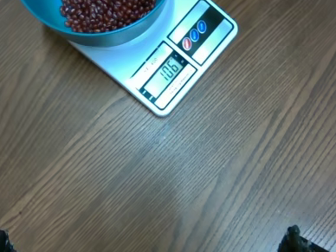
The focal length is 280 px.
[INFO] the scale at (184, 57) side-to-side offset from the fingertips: Right: 0.043 m
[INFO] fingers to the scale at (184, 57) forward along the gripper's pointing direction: 0.285 m
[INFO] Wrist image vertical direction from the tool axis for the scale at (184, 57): Up
